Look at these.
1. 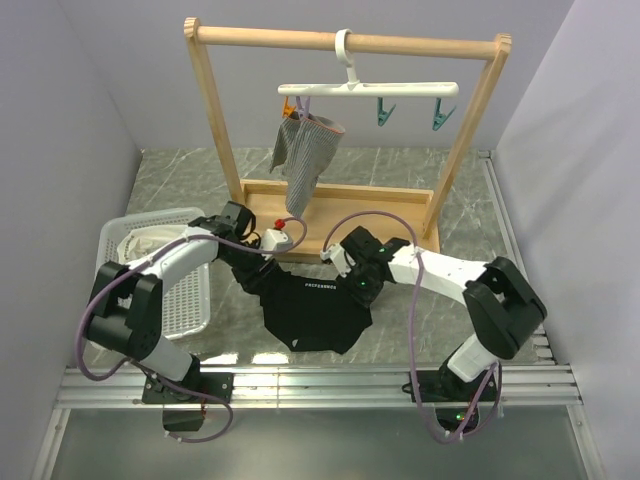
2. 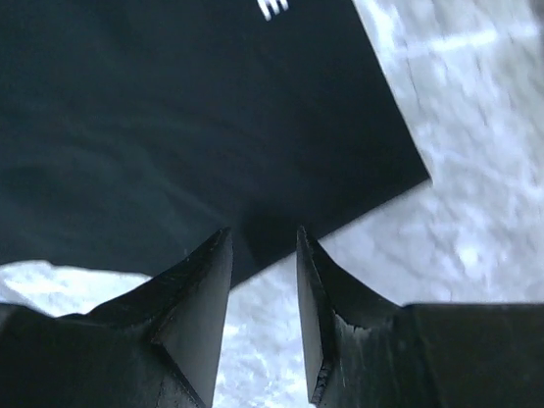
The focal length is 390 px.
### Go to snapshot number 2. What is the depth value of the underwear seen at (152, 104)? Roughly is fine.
approx. 0.14 meters

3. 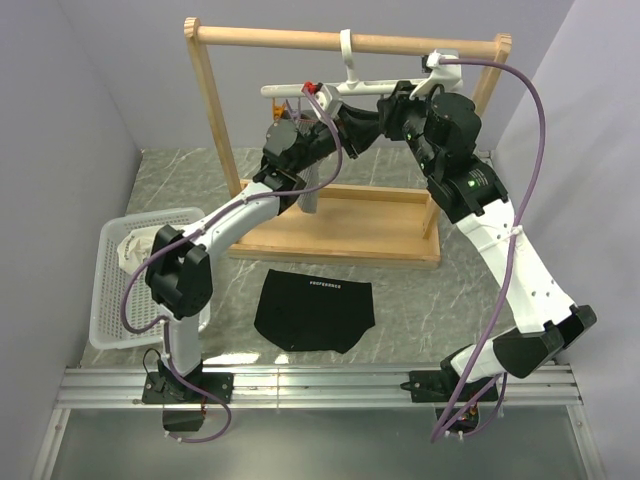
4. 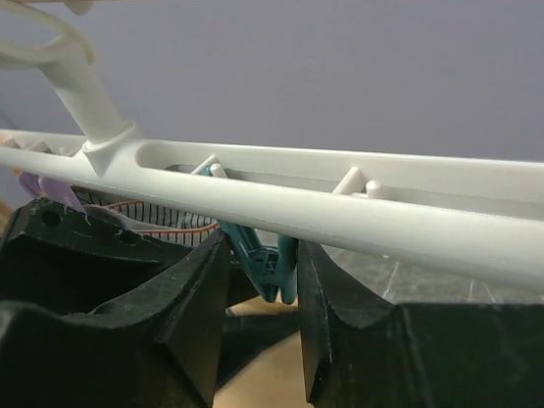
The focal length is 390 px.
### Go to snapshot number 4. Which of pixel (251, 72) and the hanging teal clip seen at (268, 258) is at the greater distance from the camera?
pixel (251, 72)

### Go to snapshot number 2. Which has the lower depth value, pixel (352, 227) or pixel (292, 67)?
pixel (292, 67)

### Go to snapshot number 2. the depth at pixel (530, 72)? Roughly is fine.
approx. 0.12 meters

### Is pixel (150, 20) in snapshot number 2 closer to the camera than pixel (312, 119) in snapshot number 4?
yes

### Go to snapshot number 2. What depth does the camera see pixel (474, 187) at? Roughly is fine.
approx. 0.15 meters

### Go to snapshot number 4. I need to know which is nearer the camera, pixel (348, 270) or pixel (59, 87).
pixel (59, 87)

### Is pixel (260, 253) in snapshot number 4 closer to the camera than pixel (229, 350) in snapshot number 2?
yes

